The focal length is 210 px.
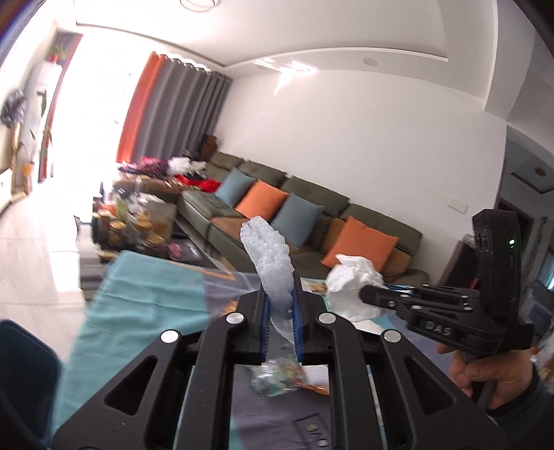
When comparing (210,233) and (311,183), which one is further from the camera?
(311,183)

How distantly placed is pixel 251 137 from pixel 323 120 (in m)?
1.19

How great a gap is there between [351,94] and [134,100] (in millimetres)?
3188

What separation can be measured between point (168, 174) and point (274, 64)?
2175mm

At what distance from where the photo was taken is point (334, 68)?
2.03 meters

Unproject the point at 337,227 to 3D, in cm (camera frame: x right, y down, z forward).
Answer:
(47.6, 3.2, 169.3)

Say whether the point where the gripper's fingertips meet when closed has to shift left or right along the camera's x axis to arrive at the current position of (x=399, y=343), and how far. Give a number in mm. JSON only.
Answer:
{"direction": "right", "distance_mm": 42}

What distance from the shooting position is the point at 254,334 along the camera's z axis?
0.07 meters

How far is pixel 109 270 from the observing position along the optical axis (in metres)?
0.30

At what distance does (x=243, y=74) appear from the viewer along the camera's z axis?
3110mm

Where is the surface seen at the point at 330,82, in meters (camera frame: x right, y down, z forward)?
(0.624, -1.708, 2.107)

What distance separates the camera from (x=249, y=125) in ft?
9.84

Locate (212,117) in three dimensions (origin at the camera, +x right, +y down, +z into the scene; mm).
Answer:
(-1266, -2011, 3527)

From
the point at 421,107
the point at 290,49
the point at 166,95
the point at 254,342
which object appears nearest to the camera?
the point at 254,342

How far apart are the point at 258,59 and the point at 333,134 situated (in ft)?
5.50

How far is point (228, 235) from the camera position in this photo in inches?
64.58

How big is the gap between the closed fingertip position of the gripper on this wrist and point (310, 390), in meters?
0.23

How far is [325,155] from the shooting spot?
214.8 cm

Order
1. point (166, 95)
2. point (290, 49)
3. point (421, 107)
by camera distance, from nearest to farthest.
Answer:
point (421, 107), point (290, 49), point (166, 95)

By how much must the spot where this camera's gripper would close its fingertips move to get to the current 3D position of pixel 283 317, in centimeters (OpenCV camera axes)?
(0.3, 1.2, -3.0)

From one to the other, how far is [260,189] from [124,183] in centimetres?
143.4

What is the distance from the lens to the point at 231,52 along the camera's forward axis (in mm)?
2367

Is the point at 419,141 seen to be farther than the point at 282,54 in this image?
No

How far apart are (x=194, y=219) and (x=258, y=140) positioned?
1.51m

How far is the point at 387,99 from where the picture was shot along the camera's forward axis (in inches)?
65.89

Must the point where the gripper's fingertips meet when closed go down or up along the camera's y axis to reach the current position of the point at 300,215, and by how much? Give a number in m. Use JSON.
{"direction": "up", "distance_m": 0.099}

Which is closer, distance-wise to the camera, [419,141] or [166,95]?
[419,141]
